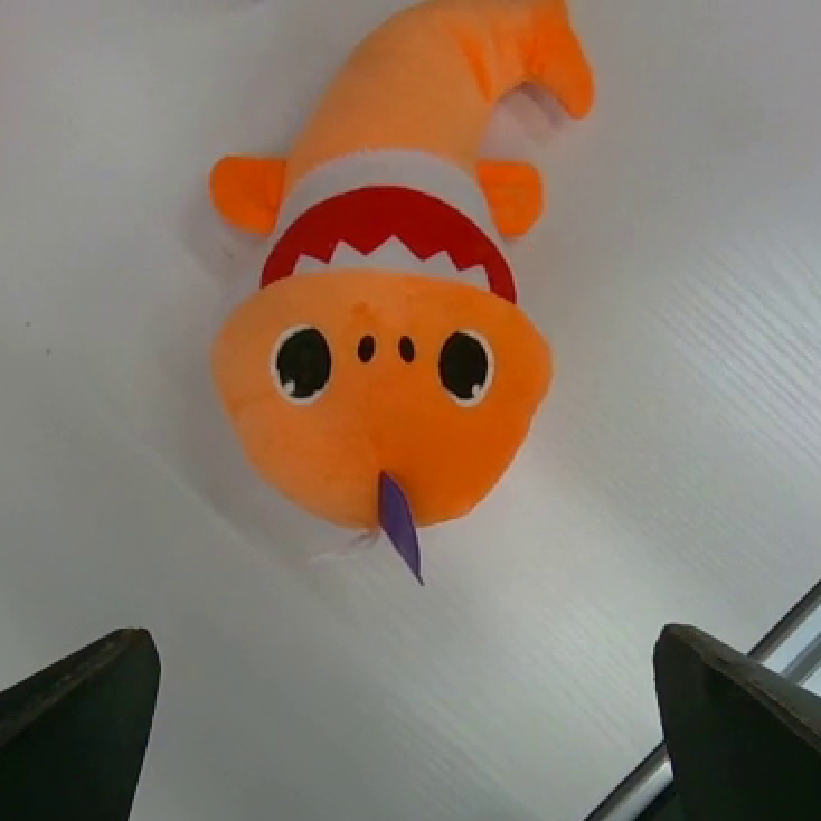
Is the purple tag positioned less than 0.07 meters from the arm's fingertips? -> No
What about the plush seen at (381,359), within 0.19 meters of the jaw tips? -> Yes
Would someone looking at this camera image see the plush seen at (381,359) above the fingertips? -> Yes
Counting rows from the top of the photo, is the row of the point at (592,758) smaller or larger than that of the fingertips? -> Larger
